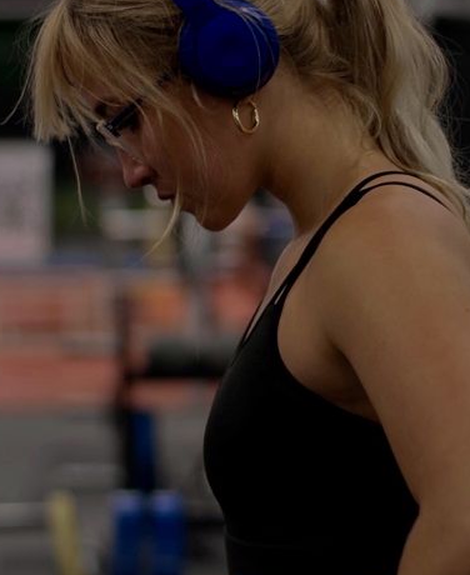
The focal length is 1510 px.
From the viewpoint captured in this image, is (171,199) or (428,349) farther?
(171,199)

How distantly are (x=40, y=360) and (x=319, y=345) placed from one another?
9.81 m

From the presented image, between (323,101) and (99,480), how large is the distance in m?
5.46

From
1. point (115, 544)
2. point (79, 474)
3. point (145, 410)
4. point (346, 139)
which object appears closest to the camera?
point (346, 139)

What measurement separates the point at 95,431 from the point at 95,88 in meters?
6.70

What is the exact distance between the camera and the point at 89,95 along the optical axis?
1.10 m

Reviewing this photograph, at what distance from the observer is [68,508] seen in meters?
4.06

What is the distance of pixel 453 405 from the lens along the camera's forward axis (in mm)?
917

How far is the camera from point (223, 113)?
1088mm

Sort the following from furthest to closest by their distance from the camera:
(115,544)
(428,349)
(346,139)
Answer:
(115,544) → (346,139) → (428,349)

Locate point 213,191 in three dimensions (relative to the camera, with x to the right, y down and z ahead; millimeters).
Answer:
(-16, -70, 1104)

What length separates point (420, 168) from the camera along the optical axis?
1134 mm

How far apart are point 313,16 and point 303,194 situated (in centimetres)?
13

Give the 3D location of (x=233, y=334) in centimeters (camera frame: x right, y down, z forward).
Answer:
(-1, 24, 763)

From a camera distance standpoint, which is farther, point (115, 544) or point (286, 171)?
point (115, 544)

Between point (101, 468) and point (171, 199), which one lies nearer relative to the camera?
point (171, 199)

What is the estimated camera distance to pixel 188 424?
793 cm

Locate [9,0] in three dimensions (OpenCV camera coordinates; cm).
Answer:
(-256, -325, 1696)

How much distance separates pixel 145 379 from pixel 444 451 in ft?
14.7

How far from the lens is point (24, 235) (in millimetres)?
15325

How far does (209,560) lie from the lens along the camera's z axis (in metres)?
5.26

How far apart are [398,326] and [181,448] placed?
6.26 meters

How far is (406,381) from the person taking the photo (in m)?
0.93
